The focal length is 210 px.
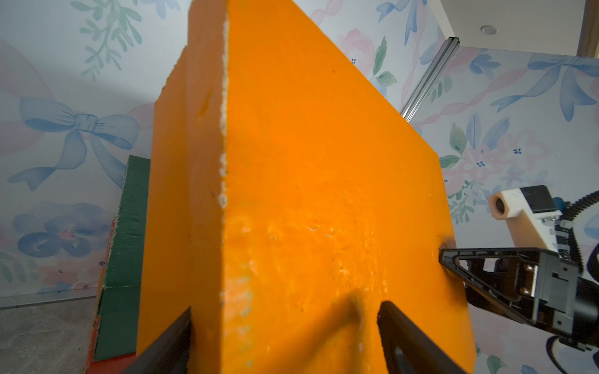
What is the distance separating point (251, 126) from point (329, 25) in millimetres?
519

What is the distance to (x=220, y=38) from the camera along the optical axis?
0.213ft

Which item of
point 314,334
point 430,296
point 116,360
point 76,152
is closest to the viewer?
point 314,334

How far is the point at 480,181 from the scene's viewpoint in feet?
1.906

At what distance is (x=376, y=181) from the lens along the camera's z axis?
0.136 metres

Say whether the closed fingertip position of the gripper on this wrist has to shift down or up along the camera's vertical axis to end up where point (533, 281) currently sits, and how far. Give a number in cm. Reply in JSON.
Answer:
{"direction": "down", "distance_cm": 2.8}

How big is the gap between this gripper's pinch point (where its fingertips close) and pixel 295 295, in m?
0.033

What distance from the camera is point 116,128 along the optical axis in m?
0.379

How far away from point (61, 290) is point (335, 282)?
2.198 ft

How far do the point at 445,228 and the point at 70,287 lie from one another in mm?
735

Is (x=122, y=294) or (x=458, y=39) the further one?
(x=458, y=39)

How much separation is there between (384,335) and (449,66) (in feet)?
2.673

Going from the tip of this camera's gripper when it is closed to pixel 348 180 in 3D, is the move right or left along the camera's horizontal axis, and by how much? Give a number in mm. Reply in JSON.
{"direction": "right", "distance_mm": 27}

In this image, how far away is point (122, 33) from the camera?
325 millimetres

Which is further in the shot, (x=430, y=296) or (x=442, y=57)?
(x=442, y=57)

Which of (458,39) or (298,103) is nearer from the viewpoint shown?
(298,103)

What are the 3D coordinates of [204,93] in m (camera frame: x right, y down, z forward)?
(-0.031, -0.030, 0.071)

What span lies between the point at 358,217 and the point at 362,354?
5.7 centimetres

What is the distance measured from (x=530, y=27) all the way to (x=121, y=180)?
0.927 m

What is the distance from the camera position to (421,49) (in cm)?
61.0

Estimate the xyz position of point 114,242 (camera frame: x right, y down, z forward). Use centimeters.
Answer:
(-19.0, 5.1, 22.0)

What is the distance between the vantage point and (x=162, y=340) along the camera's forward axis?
6.9 centimetres

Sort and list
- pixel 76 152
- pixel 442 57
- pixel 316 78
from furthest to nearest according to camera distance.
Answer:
1. pixel 442 57
2. pixel 76 152
3. pixel 316 78

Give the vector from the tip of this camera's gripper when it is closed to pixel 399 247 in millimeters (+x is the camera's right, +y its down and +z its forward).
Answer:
(75, -12, 57)

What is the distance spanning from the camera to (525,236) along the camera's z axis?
250 millimetres

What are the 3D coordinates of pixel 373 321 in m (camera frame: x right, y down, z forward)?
(0.037, 0.058, 0.100)

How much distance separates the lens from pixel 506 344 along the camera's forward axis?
51.0 centimetres
